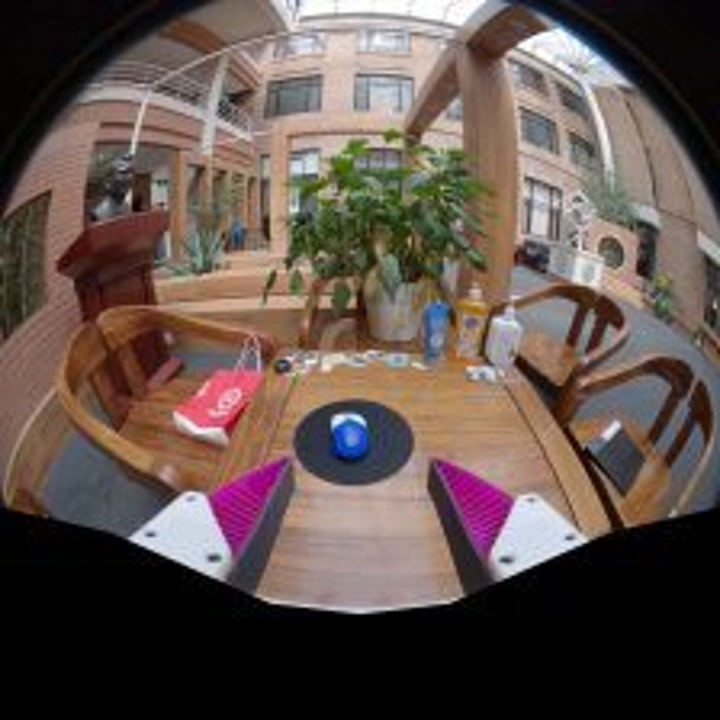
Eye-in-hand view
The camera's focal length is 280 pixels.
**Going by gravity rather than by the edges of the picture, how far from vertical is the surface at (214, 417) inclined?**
74 degrees

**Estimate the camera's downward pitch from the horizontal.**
30 degrees

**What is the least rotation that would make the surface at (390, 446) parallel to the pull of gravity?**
90 degrees

